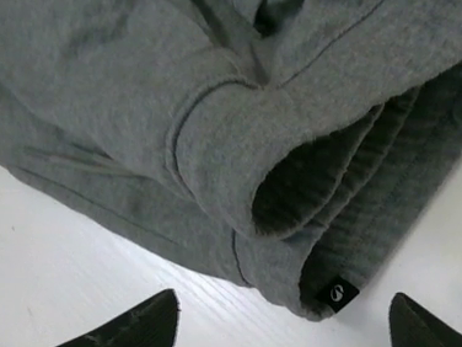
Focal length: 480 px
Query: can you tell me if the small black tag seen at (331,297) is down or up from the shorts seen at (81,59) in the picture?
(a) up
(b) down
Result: b
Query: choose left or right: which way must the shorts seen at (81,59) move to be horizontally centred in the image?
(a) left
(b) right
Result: b
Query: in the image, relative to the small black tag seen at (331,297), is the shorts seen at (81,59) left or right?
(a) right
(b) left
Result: b
